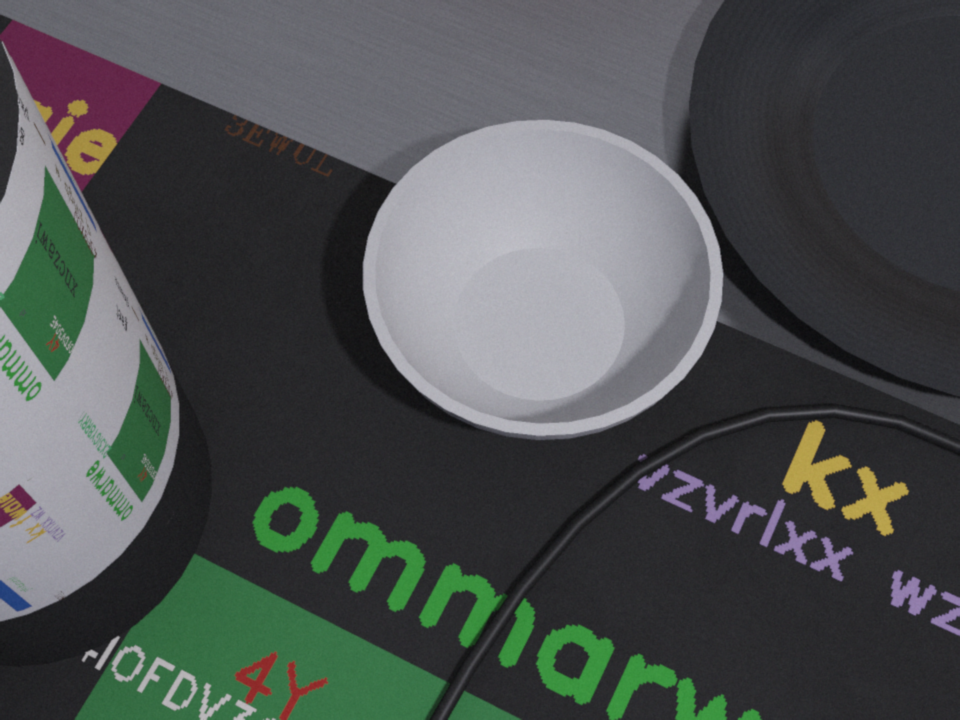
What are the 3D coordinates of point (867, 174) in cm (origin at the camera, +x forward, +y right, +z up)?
(37.9, 10.9, 5.2)

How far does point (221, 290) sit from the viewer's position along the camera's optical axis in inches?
14.55

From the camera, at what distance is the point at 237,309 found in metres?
0.367

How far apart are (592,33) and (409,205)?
0.099 metres

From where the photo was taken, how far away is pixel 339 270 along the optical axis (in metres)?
0.372

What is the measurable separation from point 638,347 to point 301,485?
0.095m

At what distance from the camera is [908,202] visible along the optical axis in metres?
0.375

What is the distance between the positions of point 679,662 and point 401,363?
99mm

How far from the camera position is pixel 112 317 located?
0.836 ft

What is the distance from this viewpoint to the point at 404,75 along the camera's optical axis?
1.318 ft

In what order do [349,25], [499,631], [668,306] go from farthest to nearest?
1. [349,25]
2. [668,306]
3. [499,631]

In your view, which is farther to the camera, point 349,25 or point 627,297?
point 349,25

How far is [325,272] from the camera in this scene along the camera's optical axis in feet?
1.219

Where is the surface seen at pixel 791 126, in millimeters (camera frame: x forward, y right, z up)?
(382, 89, 66)

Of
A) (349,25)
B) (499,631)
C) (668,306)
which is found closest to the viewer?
(499,631)

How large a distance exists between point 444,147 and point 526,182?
2.7cm

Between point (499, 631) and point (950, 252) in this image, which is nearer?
point (499, 631)

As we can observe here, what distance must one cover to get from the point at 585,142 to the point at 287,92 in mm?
100

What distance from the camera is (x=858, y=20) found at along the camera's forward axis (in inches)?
15.69

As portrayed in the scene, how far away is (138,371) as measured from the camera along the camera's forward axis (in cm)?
27.4

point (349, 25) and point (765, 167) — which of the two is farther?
point (349, 25)

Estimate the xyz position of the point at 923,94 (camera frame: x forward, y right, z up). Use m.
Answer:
(0.390, 0.129, 0.077)

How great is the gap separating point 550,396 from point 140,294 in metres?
0.117
